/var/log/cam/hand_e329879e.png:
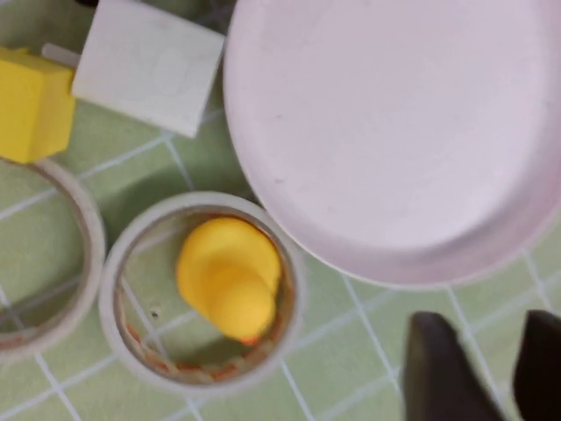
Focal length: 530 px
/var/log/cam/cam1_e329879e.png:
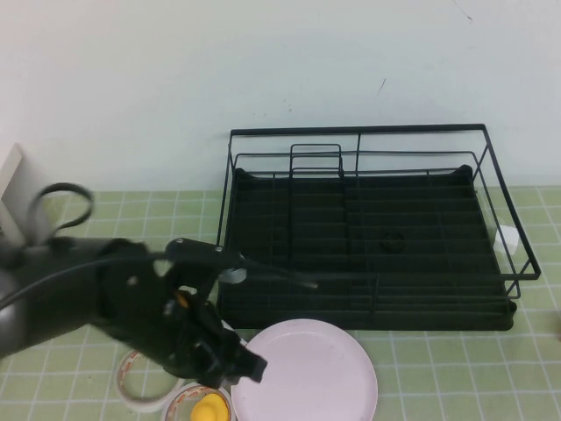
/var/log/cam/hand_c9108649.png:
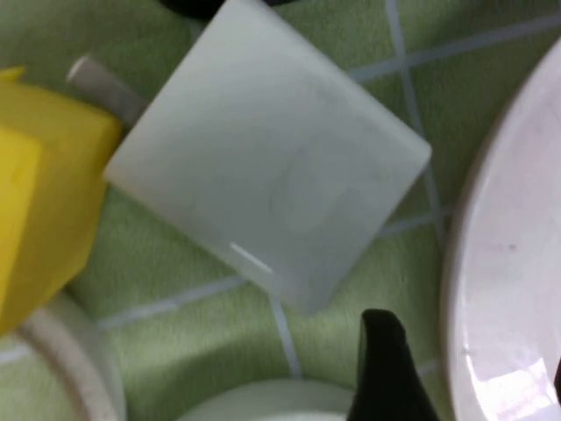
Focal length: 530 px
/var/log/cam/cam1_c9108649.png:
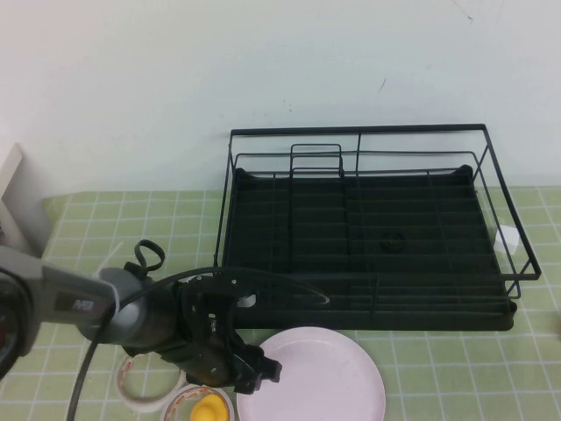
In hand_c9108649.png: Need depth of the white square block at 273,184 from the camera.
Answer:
133 millimeters
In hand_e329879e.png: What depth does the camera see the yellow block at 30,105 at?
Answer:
210 millimeters
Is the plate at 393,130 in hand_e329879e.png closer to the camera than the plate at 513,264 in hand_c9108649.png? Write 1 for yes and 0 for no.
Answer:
0
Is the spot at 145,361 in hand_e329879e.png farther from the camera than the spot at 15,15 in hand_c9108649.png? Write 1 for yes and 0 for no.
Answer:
1
